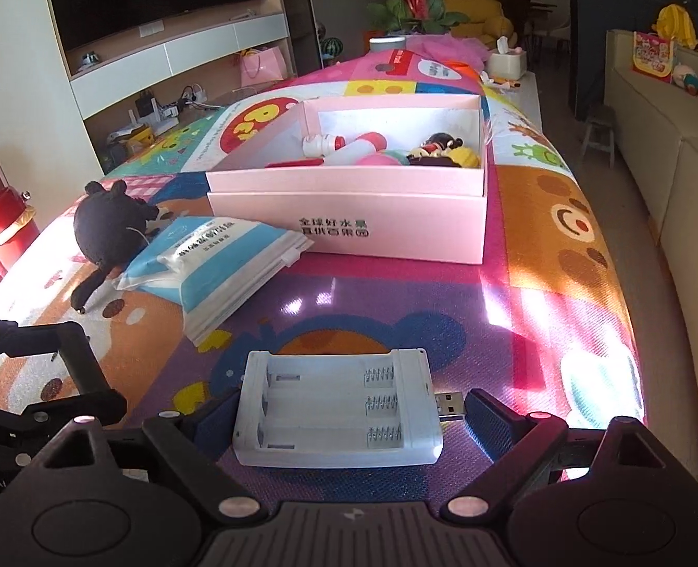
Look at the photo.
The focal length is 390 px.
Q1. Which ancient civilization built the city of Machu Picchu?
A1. The Inca civilization built Machu Picchu.

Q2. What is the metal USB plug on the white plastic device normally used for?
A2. It is normally used to connect a device to a USB port for power or data.

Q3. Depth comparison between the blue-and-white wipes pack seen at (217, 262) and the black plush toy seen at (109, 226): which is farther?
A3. black plush toy

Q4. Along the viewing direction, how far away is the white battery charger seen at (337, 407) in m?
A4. 0.12

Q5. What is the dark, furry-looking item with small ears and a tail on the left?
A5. It is a black plush toy animal.

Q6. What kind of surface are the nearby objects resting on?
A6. They are resting on a colourful cloth or mat printed with cartoon designs.

